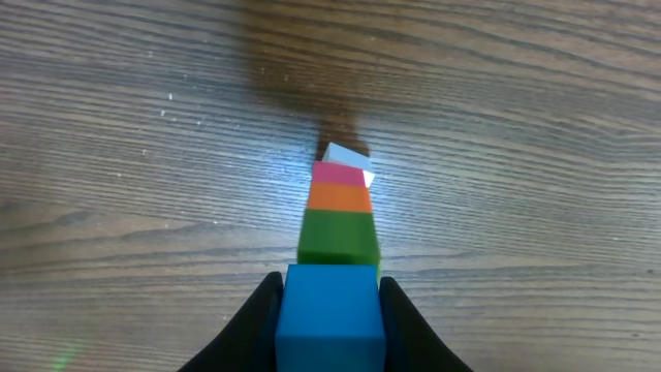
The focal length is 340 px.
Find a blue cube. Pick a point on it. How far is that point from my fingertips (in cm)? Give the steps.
Where the fingertips would meet: at (330, 293), depth ≈ 9.9 cm
Blue cube: at (328, 332), depth ≈ 7.3 cm
Ahead = object depth − fingertip depth = 7.3 − 9.9 = -2.6 cm
Right of the fingertips ≈ 0.0 cm
Down from the fingertips ≈ 0.0 cm
Straight-line distance = √(ahead² + right² + down²) = √((-2.6)² + 0.0² + 0.0²) = 2.6 cm
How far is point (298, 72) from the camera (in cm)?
18.1
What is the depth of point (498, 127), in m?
0.191
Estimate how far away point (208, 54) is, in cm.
17.8
